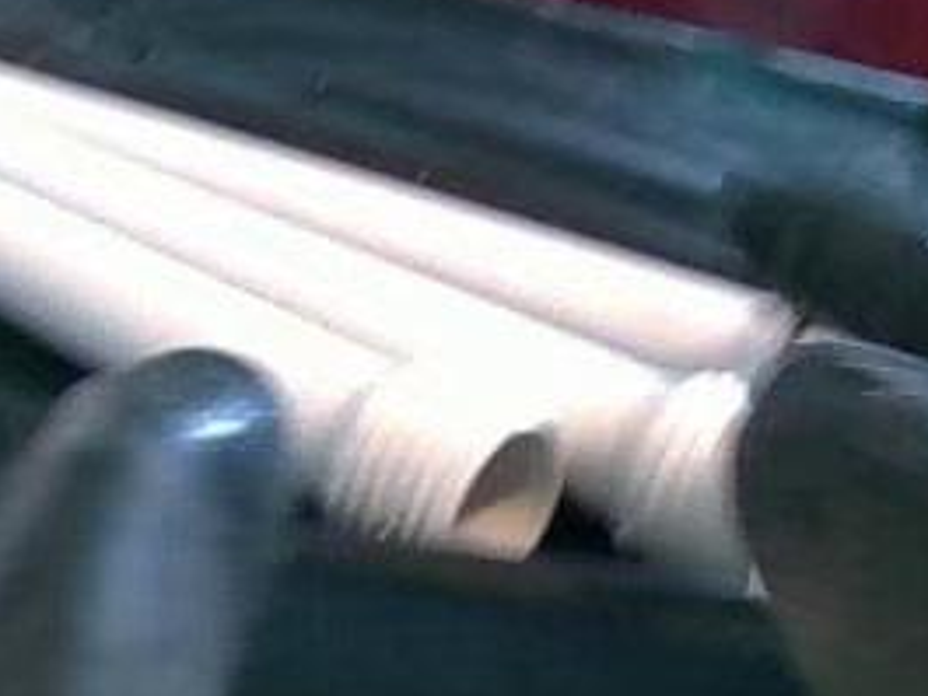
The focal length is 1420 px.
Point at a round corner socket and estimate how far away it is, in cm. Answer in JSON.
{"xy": [442, 459], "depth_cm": 33.6}
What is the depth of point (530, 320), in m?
0.392
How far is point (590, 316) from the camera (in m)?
0.390
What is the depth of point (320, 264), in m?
0.413
